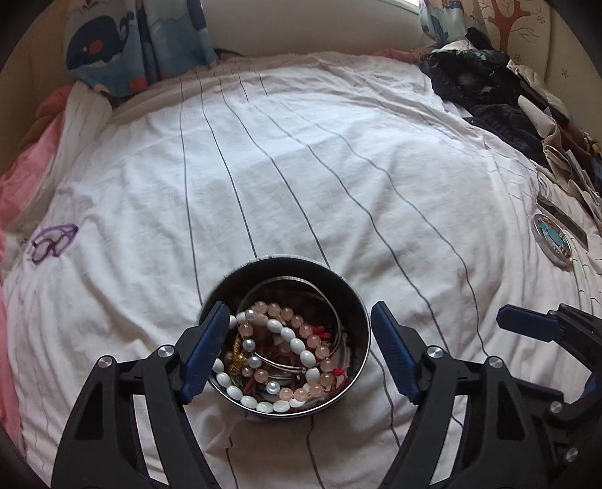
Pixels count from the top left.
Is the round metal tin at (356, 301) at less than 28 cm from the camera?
Yes.
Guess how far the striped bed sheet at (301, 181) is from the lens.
It's 24.7 cm away.
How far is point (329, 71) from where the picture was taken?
Estimated at 56.5 cm.
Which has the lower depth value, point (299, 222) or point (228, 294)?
I'd say point (228, 294).
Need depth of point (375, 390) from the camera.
That's 11.9 cm.
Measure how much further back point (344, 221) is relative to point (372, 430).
10.3 cm.
